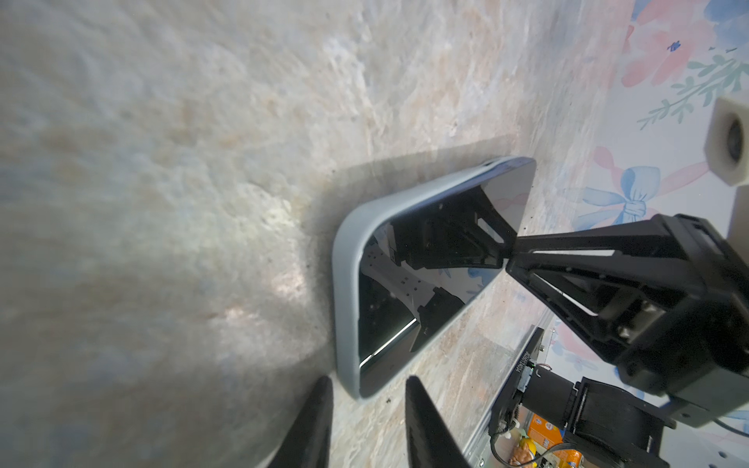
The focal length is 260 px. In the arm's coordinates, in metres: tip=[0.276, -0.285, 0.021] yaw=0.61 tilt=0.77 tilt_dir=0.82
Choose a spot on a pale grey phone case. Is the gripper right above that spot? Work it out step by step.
Pale grey phone case: pixel (344, 284)
Going straight down, the gripper lands at: (363, 389)
Gap right in the picture ≈ -0.006 m
Gap up in the picture ≈ 0.041 m
Picture right, in the arm's axes = (cos(yaw), sin(yaw)) = (cos(0.61), sin(0.61)) = (0.820, 0.573)
Picture up, in the arm's axes = (-sin(yaw), cos(yaw)) = (-0.573, 0.820)
Move = gap right × picture right + gap up × picture up = -0.006 × (0.820, 0.573) + 0.041 × (-0.573, 0.820) = (-0.028, 0.030) m
Target = tip + move = (0.276, -0.285) + (-0.028, 0.030) = (0.248, -0.255) m
Length of the move = √((-0.028)² + 0.030²) = 0.041 m
Lined up (within 0.02 m)? 0.041 ≥ 0.02, so no
